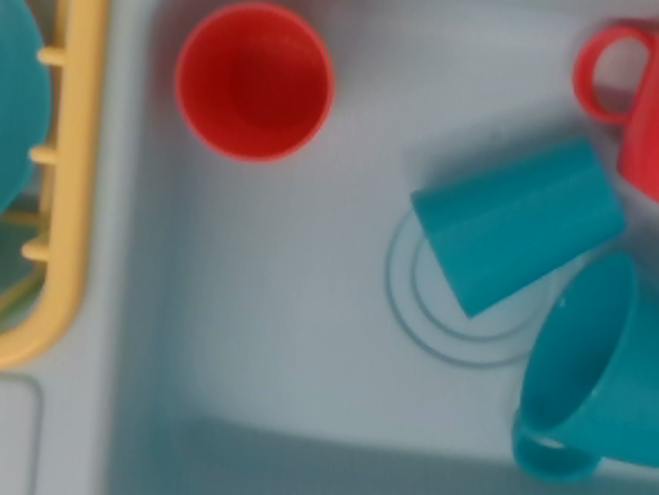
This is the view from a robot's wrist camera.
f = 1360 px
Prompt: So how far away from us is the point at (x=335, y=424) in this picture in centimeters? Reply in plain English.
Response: 42 centimeters or so.

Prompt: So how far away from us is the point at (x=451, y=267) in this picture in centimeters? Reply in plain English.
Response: 38 centimeters or so.

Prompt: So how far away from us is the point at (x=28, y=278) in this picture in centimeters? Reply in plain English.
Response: 39 centimeters or so.

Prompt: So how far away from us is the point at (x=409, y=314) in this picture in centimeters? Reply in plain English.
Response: 42 centimeters or so.

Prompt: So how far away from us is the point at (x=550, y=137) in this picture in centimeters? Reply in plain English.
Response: 40 centimeters or so.

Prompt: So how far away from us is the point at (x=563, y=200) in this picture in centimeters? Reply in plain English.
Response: 38 centimeters or so.

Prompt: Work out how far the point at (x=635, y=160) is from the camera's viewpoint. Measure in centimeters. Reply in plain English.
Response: The camera is 37 centimeters from the point at (x=635, y=160).

